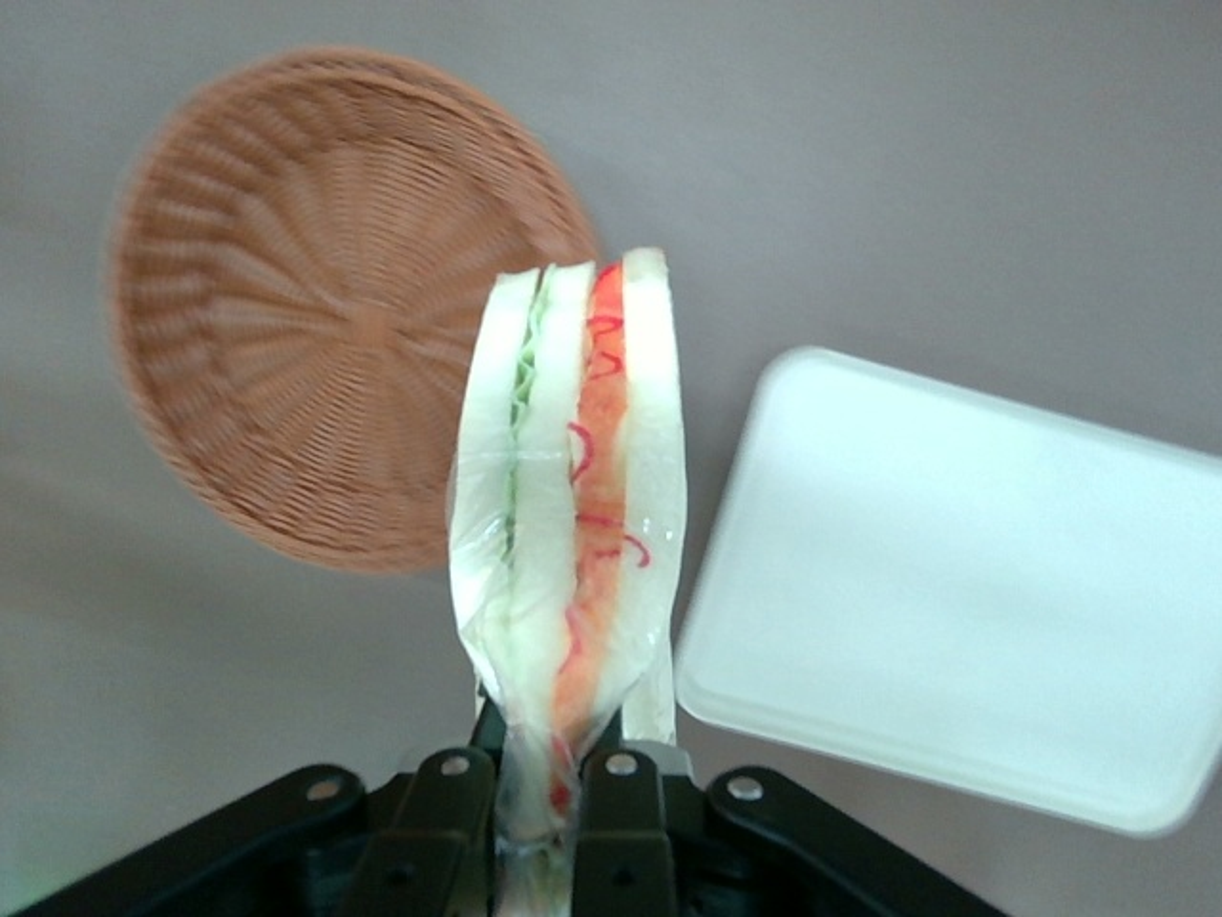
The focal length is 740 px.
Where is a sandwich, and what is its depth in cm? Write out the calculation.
Location: (569, 526)
Opposite edges: (451, 582), (678, 582)
Span in pixels = 678 - 451 = 227 px
True span: about 4.4 cm
Distance = focal length * true span / span in pixels = 740 * 4.4 / 227 = 14.3 cm
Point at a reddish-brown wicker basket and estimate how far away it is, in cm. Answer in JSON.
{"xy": [316, 308], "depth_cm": 45.9}
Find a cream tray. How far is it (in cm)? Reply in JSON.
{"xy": [965, 585], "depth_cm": 49.5}
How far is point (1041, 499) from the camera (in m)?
0.48
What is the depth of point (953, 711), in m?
0.52
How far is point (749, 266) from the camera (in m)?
0.46
